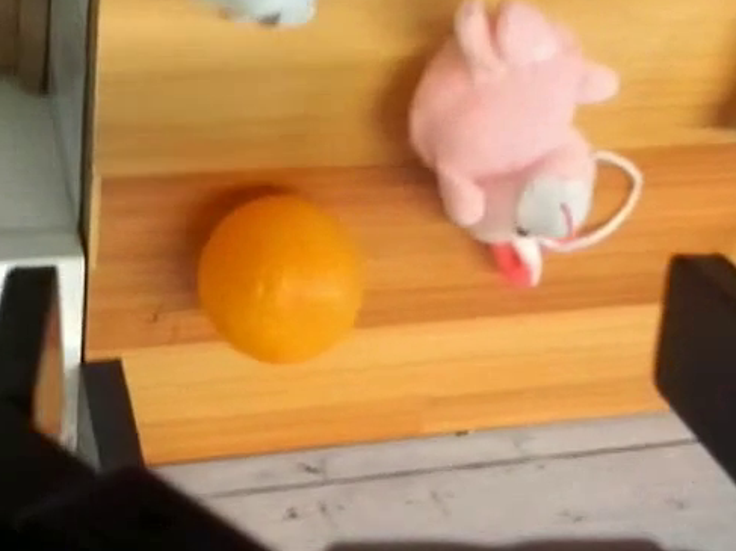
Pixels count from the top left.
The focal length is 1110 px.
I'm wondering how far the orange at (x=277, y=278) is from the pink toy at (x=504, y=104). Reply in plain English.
Just about 6.9 centimeters.
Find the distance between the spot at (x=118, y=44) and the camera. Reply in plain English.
Its depth is about 25.2 centimeters.
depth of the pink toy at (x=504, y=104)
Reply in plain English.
The pink toy at (x=504, y=104) sits about 27.5 centimeters away.
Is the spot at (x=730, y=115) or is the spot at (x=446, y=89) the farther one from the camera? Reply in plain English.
The spot at (x=730, y=115) sits farther back.
